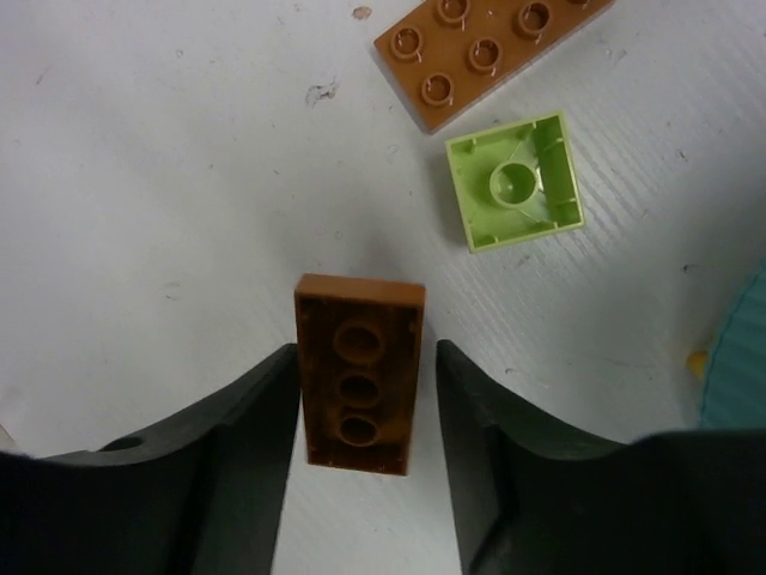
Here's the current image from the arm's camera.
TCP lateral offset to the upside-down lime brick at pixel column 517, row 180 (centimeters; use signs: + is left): -4.2
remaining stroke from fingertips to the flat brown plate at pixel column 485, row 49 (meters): 0.059
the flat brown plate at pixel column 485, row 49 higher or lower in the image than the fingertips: higher
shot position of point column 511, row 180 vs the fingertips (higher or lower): higher
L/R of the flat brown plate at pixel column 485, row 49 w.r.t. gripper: right
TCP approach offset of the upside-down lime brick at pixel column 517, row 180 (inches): 1.1
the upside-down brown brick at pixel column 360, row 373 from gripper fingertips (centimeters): 2.4
